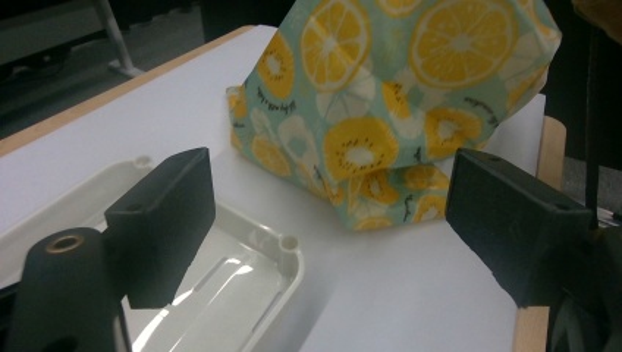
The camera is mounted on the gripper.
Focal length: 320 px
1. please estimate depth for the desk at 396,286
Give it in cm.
26 centimeters.
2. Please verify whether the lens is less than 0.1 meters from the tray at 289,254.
Nope.
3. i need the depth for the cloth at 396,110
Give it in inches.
9 inches.
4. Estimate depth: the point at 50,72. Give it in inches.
68 inches.
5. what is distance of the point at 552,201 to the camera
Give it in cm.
7 centimeters.
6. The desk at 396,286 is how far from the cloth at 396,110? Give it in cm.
14 centimeters.
